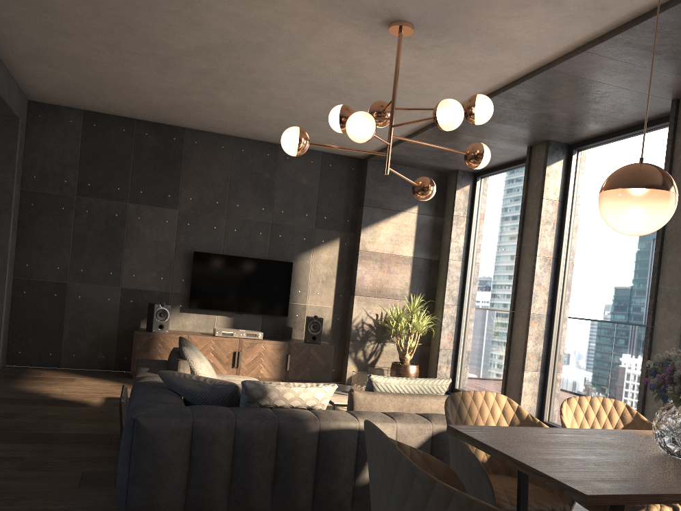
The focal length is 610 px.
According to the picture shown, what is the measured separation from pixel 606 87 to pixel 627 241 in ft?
4.88

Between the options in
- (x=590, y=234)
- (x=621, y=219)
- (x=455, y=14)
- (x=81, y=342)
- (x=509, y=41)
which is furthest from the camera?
(x=81, y=342)

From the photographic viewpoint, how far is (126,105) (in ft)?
22.8

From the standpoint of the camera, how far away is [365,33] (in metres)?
4.42

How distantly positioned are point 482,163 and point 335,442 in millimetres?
2386

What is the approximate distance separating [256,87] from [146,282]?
9.66 feet

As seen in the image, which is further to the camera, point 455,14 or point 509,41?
point 509,41

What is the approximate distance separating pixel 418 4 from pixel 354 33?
65cm

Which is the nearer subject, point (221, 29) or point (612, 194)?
point (612, 194)

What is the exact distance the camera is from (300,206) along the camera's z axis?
8051mm

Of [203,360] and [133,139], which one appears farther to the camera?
[133,139]

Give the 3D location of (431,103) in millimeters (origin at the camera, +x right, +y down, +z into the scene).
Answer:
(843, -1403, 5777)

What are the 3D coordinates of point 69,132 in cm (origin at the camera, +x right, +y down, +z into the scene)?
(-316, -142, 723)

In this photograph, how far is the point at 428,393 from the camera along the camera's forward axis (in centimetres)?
353

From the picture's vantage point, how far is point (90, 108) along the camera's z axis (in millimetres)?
7218

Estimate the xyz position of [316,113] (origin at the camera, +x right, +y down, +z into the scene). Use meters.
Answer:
(-0.25, -1.47, 6.47)

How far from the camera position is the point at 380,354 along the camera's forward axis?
8.14 m

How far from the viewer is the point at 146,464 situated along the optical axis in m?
2.70

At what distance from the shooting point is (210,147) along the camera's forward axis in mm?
7718

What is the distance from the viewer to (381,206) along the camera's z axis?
8.20 meters

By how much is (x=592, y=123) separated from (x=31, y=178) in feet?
19.8

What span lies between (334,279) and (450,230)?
1695 mm

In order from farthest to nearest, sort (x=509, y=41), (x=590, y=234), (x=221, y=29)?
(x=590, y=234), (x=221, y=29), (x=509, y=41)
